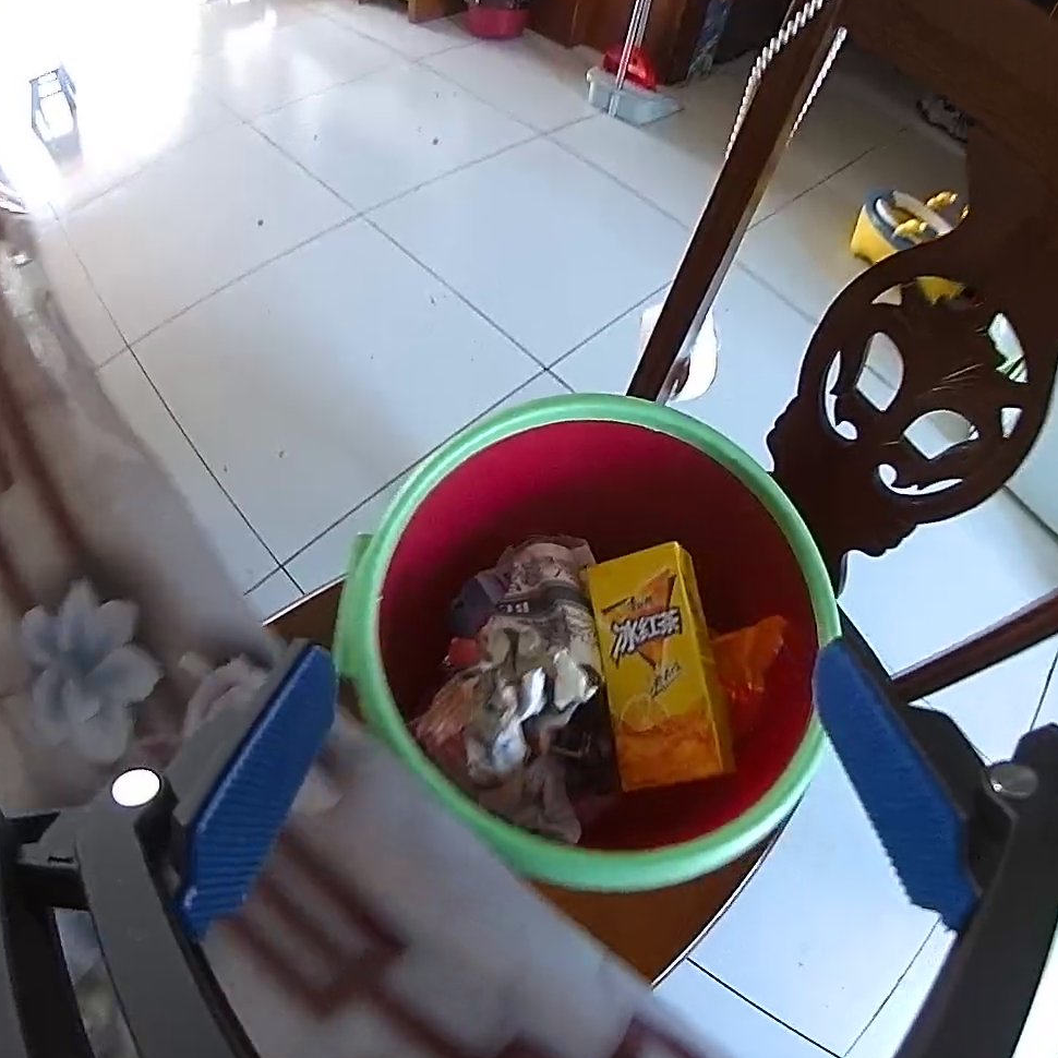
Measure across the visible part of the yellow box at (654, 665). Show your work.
True size ≈ 5.9 cm
Opposite edges: (604, 674), (711, 656)
Apparent size = √((711 − 604)² + (674 − 656)²) = 109 px
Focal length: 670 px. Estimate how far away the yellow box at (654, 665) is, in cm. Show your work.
Depth = focal length × true size / apparent size = 670 × 5.9 / 109 = 36.3 cm
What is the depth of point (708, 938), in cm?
77.6
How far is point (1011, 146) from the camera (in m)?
0.288
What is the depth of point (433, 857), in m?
0.185
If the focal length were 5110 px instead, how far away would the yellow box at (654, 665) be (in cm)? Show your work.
Depth = focal length × true size / apparent size = 5110 × 5.9 / 109 = 276.6 cm
